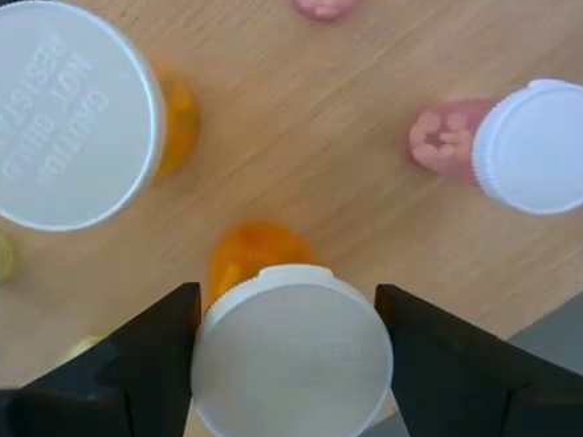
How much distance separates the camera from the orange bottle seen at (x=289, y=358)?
9 cm
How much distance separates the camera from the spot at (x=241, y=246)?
14 cm
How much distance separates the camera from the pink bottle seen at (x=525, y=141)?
9 cm
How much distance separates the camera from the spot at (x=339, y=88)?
14 cm
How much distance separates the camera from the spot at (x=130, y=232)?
15 cm
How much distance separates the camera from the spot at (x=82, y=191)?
8 cm
